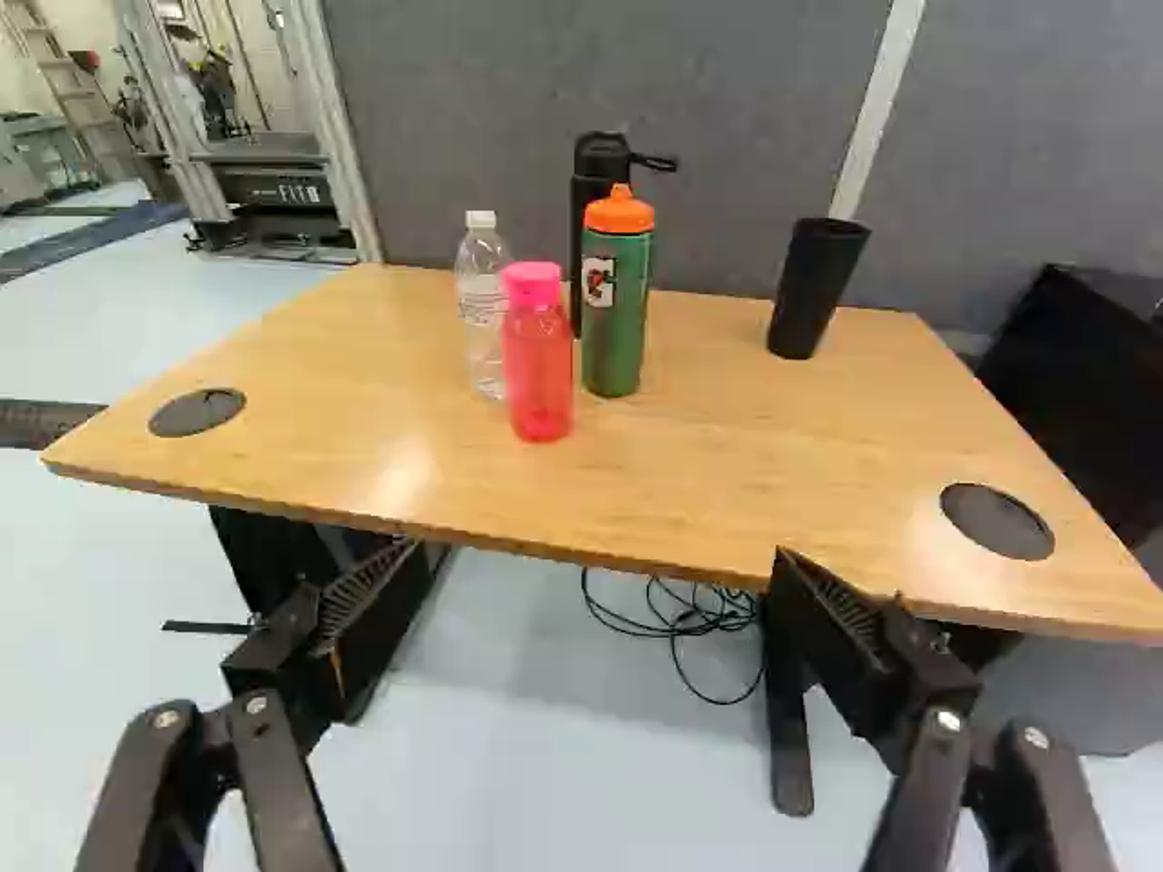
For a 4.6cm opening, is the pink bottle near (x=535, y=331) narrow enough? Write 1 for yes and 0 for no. 0
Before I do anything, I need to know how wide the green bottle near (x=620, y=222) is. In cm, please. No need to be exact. 6
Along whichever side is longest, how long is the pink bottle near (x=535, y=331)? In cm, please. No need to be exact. 17
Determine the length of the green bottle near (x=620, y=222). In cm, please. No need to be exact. 21
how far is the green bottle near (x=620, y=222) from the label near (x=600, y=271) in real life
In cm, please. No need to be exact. 5
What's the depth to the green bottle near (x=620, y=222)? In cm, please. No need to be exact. 40
